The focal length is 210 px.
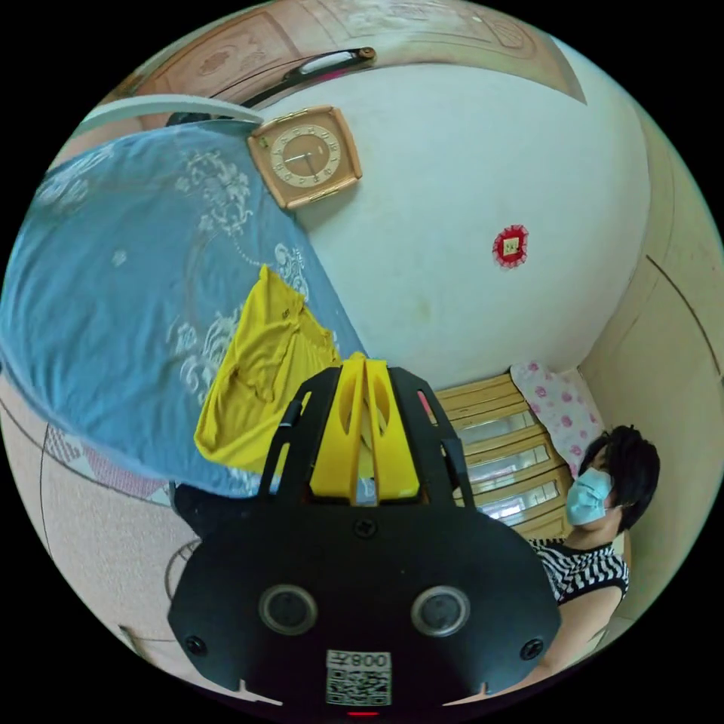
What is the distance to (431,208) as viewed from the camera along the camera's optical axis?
121.0 cm

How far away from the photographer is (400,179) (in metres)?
1.046

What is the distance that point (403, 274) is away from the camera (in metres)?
1.669

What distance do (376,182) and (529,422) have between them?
133.28 inches

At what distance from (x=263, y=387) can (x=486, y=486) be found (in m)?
3.025

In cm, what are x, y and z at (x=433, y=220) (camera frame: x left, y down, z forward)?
(-50.0, -108.5, 128.7)

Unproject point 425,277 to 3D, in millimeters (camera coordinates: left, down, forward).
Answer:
(-522, -787, 1688)

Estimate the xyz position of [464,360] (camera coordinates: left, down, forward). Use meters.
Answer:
(-1.361, -0.103, 2.725)

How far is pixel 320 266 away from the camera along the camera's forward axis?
149.4 cm

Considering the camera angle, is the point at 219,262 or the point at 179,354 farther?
the point at 219,262

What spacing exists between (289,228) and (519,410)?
136.87 inches

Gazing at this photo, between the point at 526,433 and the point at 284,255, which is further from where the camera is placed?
the point at 526,433

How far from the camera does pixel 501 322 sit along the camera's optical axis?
7.033 feet

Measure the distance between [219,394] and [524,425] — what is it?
3.459 metres

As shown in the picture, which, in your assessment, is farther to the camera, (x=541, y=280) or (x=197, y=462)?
(x=541, y=280)

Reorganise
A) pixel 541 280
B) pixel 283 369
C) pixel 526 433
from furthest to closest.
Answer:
pixel 526 433 > pixel 541 280 > pixel 283 369

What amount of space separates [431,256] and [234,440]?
1756 mm

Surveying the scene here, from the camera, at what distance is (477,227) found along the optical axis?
4.259 ft

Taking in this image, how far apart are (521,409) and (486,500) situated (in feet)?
4.630

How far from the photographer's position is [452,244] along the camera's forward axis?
4.725 feet

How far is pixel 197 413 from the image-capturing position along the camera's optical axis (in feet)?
1.304

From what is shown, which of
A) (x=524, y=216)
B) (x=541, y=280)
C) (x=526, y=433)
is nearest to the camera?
(x=524, y=216)

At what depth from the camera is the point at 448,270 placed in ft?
5.354
